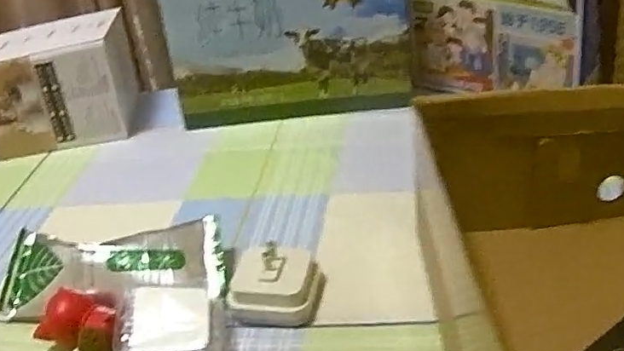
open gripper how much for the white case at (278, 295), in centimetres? 7.2 centimeters
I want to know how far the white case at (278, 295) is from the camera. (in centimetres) 46.1 centimeters
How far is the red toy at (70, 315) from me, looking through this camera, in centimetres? 46.9 centimeters
